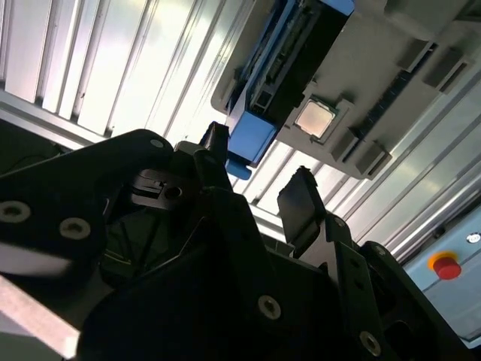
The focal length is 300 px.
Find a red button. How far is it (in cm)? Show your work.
Pixel: (446, 267)
Edge pixels: (440, 257), (454, 278)
Size in pixels = √((454 - 440)² + (278 - 257)²) = 25 px
True size ≈ 3.1 cm
Depth = focal length · true size / size in pixels = 300 · 3.1 / 25 = 37.2 cm
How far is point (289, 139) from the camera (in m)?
0.34
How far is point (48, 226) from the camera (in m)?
0.06
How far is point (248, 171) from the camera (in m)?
0.18
